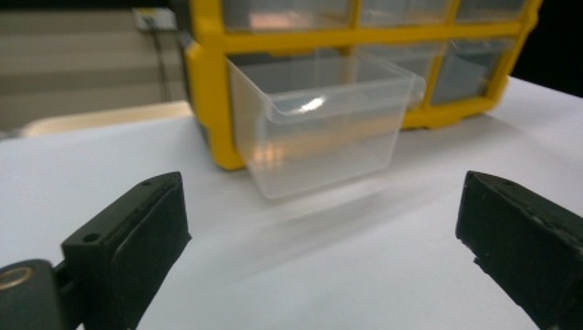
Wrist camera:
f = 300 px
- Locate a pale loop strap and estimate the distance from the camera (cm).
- I can't find the pale loop strap in this picture.
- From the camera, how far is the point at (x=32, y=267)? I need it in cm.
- Roughly 5.8 cm from the viewpoint.
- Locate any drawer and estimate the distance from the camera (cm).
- (x=323, y=117), 19.8 cm
